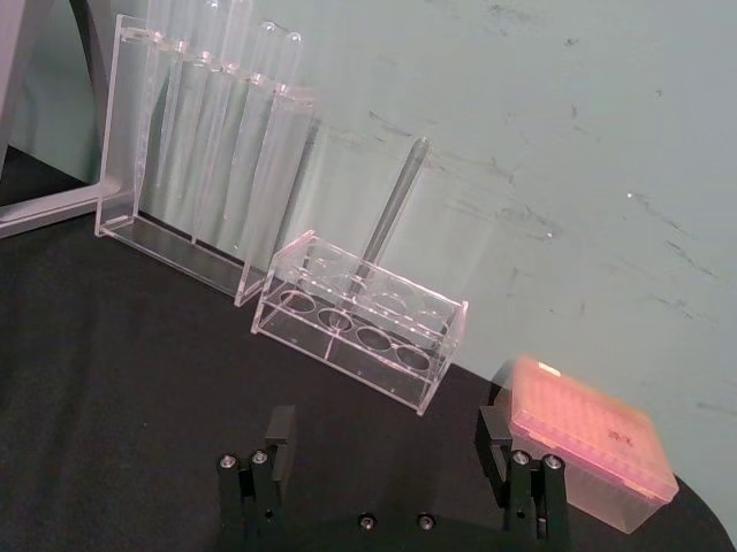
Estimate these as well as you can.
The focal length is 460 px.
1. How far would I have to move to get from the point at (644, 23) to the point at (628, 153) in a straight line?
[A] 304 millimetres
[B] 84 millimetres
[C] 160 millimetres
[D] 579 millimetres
B
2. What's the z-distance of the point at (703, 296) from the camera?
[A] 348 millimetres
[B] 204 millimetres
A
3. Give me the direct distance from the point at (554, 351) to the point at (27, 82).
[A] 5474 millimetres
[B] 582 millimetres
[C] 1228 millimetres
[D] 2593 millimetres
B
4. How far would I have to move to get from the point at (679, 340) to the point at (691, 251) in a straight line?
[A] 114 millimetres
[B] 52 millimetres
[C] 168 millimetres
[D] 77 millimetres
D
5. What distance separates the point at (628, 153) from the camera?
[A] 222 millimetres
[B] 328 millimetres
B
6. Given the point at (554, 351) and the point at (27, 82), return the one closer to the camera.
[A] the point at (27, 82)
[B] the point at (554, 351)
B
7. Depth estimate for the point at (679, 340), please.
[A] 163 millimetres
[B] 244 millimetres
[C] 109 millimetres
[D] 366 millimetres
D
